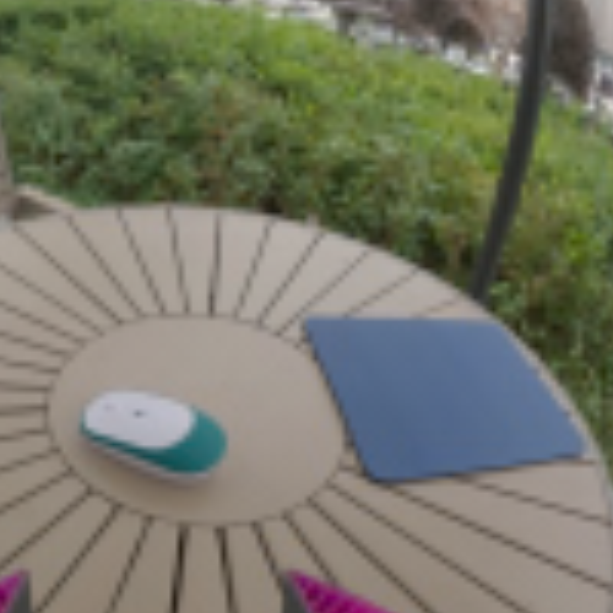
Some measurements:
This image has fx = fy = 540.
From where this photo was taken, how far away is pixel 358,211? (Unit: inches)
70.6 in.
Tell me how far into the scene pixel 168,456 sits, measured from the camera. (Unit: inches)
12.8 in.
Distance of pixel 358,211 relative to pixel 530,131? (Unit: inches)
37.5 in.
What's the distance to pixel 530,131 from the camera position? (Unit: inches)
34.3 in.
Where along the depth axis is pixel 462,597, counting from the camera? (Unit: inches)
12.1 in.
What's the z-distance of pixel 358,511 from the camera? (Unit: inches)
13.8 in.
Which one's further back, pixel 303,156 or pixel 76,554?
Pixel 303,156.
